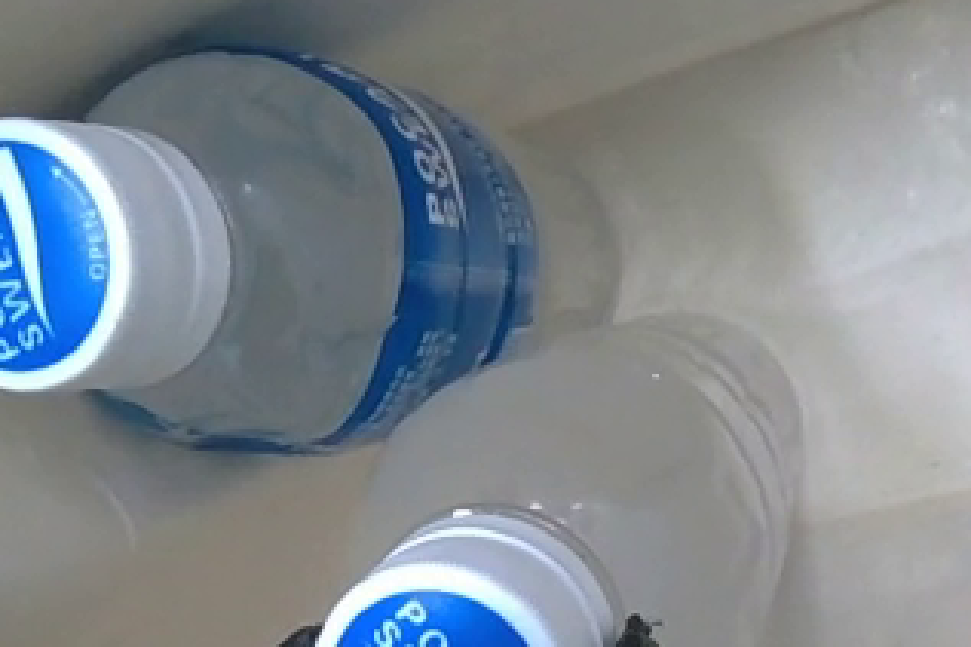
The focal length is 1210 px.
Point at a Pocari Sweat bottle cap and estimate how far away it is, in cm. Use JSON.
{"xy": [65, 243], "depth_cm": 12.7}
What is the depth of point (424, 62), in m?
0.235
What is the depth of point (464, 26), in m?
0.225
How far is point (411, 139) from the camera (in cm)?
17.4
